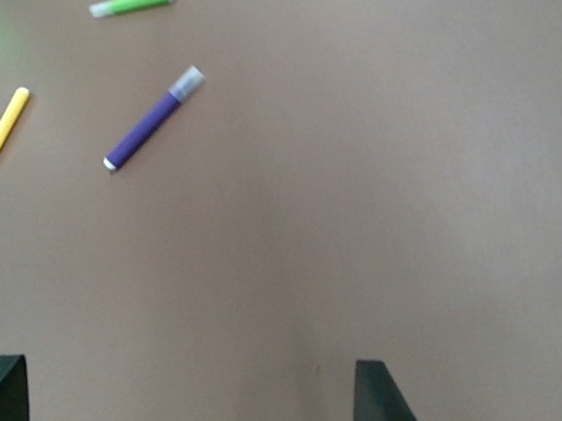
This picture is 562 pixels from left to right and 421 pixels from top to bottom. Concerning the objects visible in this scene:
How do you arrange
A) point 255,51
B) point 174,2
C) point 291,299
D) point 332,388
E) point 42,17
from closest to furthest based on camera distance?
1. point 332,388
2. point 291,299
3. point 255,51
4. point 174,2
5. point 42,17

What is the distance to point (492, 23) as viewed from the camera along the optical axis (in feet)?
1.368

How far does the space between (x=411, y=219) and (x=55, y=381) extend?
323 millimetres

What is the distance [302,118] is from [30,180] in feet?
1.097

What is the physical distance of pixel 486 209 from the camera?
363 mm

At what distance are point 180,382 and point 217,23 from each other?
35.7 cm

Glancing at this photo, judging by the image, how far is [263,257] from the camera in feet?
1.386

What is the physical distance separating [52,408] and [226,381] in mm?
168

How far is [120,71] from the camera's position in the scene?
611 millimetres

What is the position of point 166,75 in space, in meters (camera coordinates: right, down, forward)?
(-0.121, -0.142, 0.571)

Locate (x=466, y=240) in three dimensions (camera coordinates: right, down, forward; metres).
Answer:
(0.115, 0.018, 0.361)

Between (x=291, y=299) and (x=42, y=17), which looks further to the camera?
(x=42, y=17)

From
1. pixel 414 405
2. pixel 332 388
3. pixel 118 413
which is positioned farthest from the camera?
pixel 118 413

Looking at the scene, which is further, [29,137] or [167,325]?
[29,137]

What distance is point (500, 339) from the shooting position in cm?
32.9

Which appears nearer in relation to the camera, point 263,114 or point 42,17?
point 263,114

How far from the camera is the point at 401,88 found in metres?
0.430

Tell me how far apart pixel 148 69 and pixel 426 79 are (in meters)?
0.307

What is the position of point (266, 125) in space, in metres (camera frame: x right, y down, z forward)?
(-0.013, -0.073, 0.476)

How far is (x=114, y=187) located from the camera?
534 mm

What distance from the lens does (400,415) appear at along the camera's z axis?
124mm

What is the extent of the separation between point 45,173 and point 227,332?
317 millimetres

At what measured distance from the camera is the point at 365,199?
1.327 ft
